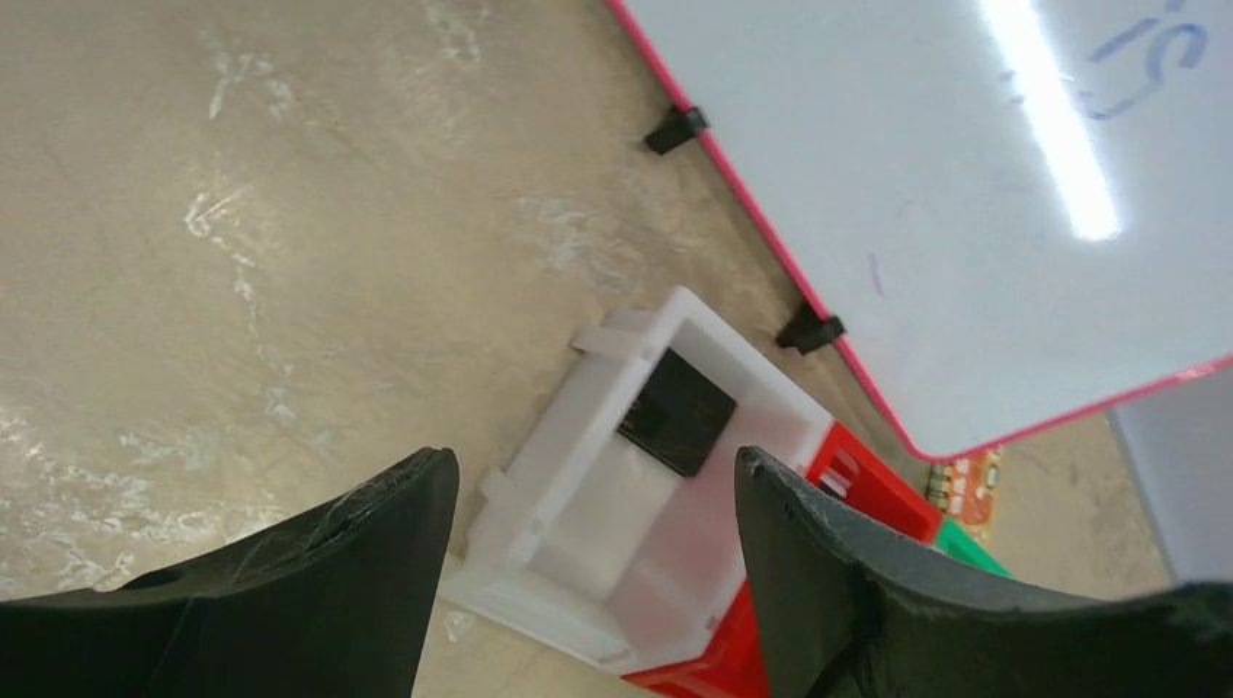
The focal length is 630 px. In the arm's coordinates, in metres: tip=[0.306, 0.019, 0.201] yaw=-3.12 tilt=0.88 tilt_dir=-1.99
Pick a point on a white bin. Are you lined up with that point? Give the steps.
White bin: pixel (605, 563)
Spot straight below the gripper: (437, 382)
Offset right in the picture ≈ 0.096 m
Offset up in the picture ≈ -0.112 m
Picture right, in the arm's axes = (cos(yaw), sin(yaw)) = (cos(-3.12), sin(-3.12)) = (-1.000, -0.022)
Picture up, in the arm's axes = (-sin(yaw), cos(yaw)) = (0.022, -1.000)
Move = offset right · picture right + offset up · picture up = 0.096 · (-1.000, -0.022) + (-0.112) · (0.022, -1.000) = (-0.098, 0.110) m
New position = tip + move = (0.306, 0.019) + (-0.098, 0.110) = (0.208, 0.129) m
Length of the move = √((-0.098)² + 0.110²) = 0.147 m
Lined up (within 0.02 m)? 0.147 ≥ 0.02, so no
